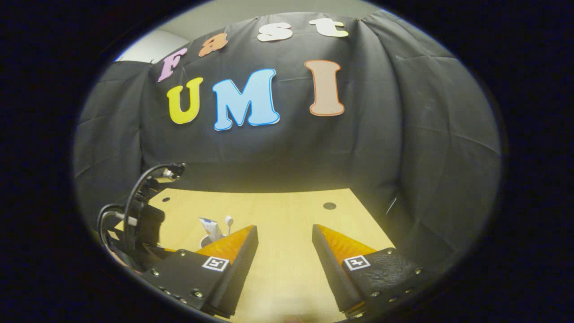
camera range to pixel x=326, y=109	21.1 inches
camera range to pixel x=346, y=65	18.0 inches
camera range to pixel x=385, y=115	18.6 inches
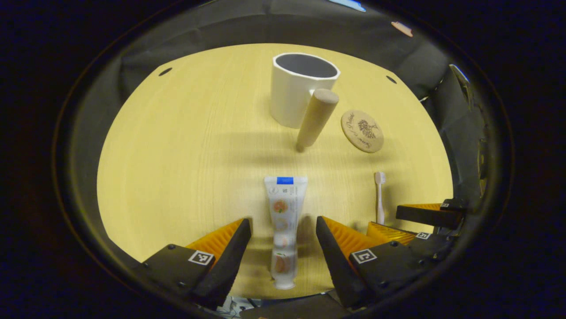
camera range to the wooden desktop at x=185, y=146	7.0 inches
camera range to the white cup at x=300, y=88	5.1 inches
camera range to the round cork coaster at x=362, y=131	8.8 inches
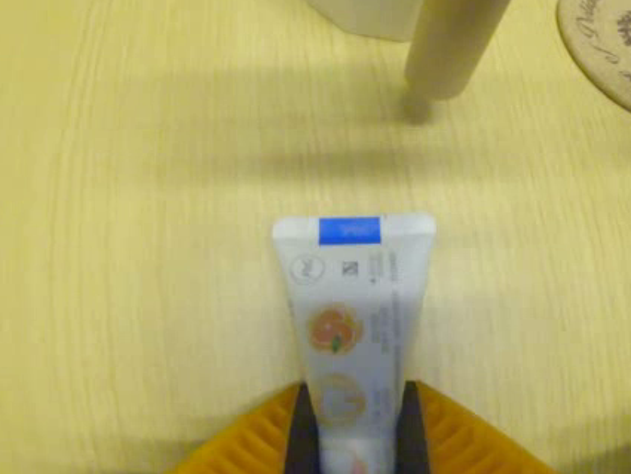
camera range to pixel x=606, y=381	5.9 inches
camera range to pixel x=523, y=88	6.9 inches
camera range to pixel x=273, y=132	6.7 inches
